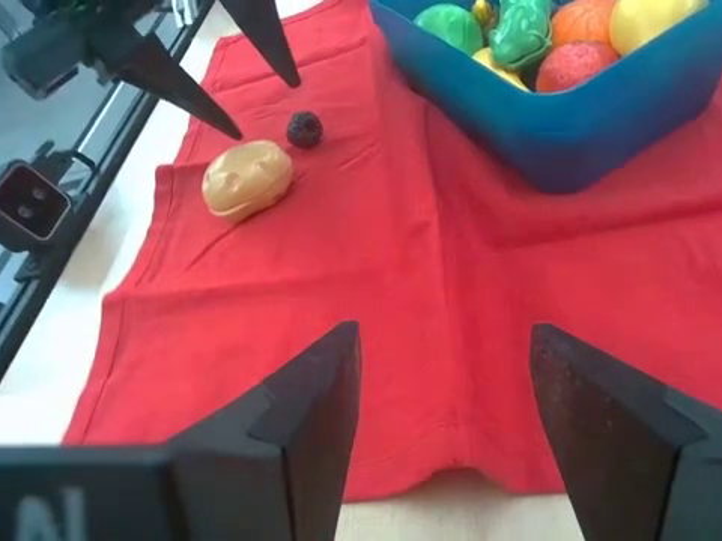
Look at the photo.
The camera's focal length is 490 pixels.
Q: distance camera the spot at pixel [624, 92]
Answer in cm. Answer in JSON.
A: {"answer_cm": 19.3}
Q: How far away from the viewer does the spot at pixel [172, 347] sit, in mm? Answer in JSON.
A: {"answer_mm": 268}
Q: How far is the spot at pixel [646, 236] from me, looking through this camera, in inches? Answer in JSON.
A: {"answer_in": 8.0}
